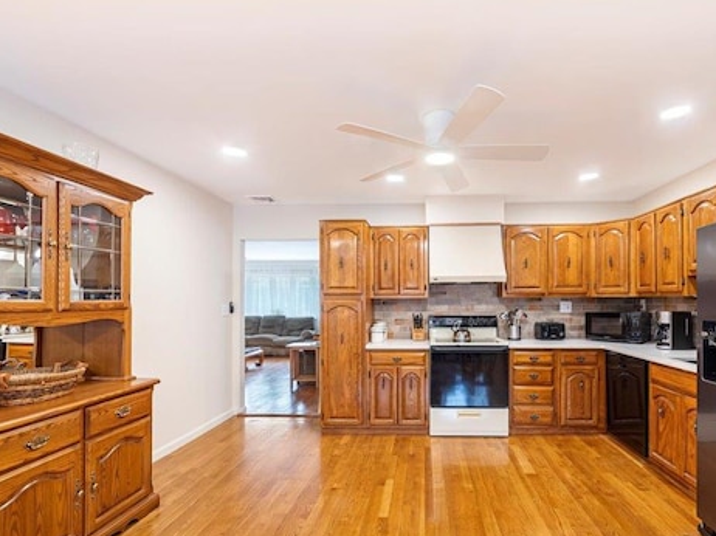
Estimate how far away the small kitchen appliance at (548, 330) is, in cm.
469.9
